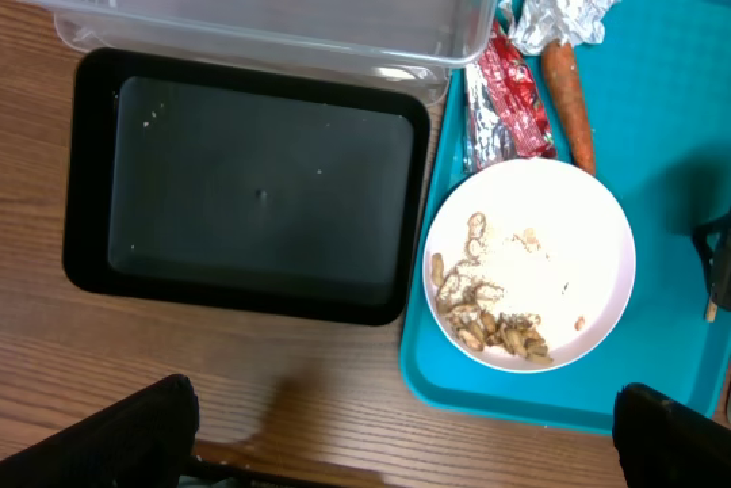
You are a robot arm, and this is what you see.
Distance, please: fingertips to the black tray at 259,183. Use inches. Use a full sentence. The black tray at 259,183 lies roughly 12.6 inches from the fingertips.
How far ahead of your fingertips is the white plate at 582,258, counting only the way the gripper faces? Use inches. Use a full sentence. Counting only the direction the gripper points, the white plate at 582,258 is ahead of the jaw tips by 11.0 inches.
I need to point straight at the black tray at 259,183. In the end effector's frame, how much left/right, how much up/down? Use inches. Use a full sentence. To center the black tray at 259,183 on the tool axis, the gripper moves 5.0 inches left and 1.8 inches down.
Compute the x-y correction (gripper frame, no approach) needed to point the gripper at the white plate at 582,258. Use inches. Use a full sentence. To line the gripper up with the white plate at 582,258 in its own frame, it should move 6.2 inches right and 4.4 inches down.
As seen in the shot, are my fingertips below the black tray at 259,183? Yes.
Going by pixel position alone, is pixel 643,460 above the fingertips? No.
